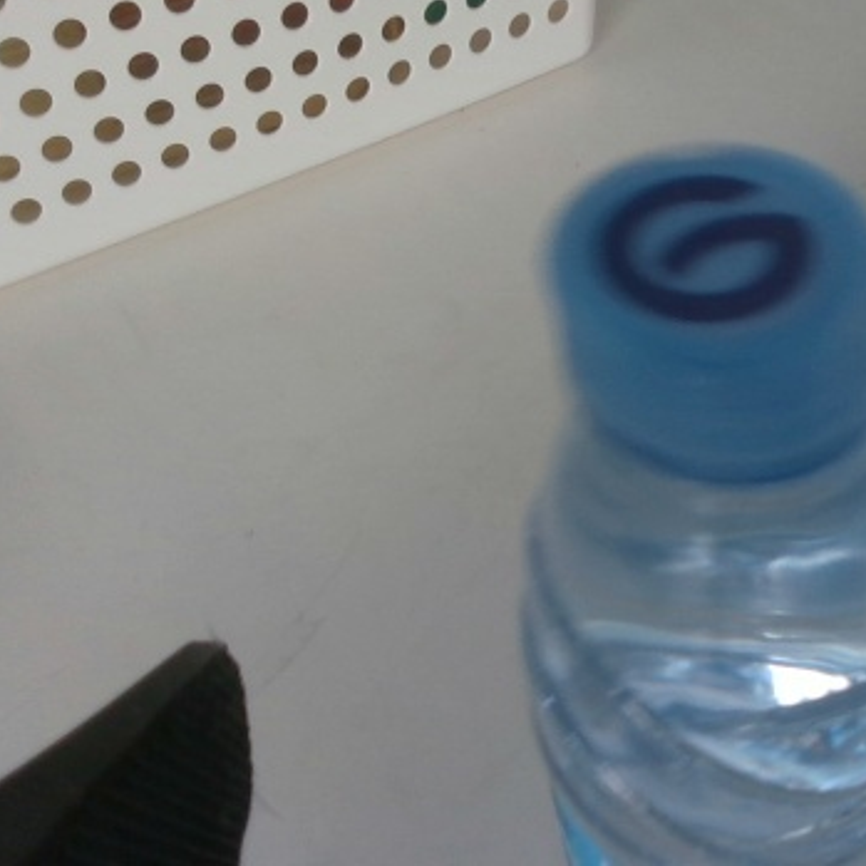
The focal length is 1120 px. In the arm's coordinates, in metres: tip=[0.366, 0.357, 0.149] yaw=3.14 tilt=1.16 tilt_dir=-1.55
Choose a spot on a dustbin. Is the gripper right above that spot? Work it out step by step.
Dustbin: pixel (212, 110)
Spot straight below the gripper: below the picture
Gap right in the picture ≈ -0.105 m
Gap up in the picture ≈ 0.243 m
Picture right, in the arm's axes = (cos(yaw), sin(yaw)) = (cos(3.14), sin(3.14)) = (-1.000, 0.002)
Picture up, in the arm's axes = (-sin(yaw), cos(yaw)) = (-0.002, -1.000)
Move = gap right × picture right + gap up × picture up = -0.105 × (-1.000, 0.002) + 0.243 × (-0.002, -1.000) = (0.105, -0.243) m
New position = tip + move = (0.366, 0.357) + (0.105, -0.243) = (0.471, 0.114) m
Distance to move = √(0.105² + (-0.243)²) = 0.265 m
Lined up (within 0.02 m)? 0.265 ≥ 0.02, so no
